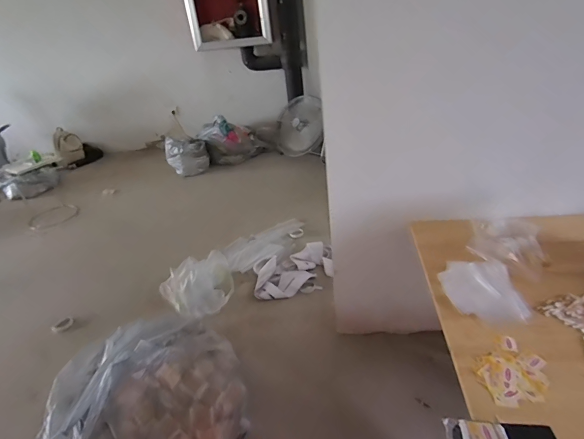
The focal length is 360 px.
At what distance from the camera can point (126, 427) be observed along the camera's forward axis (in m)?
1.133

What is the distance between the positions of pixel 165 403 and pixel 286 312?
2.138ft

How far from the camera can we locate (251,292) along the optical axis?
1807 millimetres

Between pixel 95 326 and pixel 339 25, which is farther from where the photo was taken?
pixel 95 326

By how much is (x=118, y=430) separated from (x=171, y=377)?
0.207 metres

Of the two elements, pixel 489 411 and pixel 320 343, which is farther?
pixel 320 343

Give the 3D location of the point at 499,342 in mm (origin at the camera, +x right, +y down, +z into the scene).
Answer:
(453, 269, 787)

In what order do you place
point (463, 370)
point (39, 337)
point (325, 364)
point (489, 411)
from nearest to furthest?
point (489, 411) < point (463, 370) < point (325, 364) < point (39, 337)

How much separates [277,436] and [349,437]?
0.234 meters

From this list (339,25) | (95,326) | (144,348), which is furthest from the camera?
(95,326)

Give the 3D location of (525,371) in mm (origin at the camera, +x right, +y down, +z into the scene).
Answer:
(471, 306, 727)

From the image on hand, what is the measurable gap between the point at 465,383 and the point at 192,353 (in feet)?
3.044

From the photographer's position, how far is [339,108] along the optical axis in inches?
48.85

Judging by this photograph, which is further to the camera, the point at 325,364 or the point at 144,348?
the point at 325,364

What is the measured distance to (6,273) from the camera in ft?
7.474

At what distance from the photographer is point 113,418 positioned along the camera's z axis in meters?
1.148

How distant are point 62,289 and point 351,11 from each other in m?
2.209

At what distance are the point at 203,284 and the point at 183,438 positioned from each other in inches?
30.21

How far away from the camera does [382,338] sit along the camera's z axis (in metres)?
1.483

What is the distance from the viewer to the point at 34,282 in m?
2.150

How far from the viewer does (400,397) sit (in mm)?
1260

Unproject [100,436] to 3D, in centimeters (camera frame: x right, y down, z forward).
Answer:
(-59.1, 67.0, 111.0)

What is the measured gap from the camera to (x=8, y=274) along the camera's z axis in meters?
2.262
